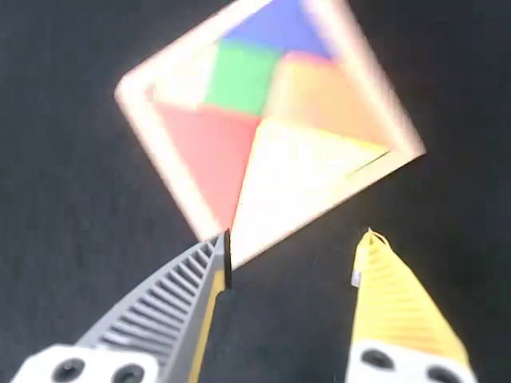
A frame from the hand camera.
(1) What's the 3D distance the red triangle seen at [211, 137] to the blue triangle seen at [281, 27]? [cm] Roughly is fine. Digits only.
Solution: 7
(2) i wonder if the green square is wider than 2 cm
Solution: yes
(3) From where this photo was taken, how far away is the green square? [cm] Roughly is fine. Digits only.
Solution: 20
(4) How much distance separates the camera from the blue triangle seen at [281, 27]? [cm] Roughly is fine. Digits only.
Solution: 20
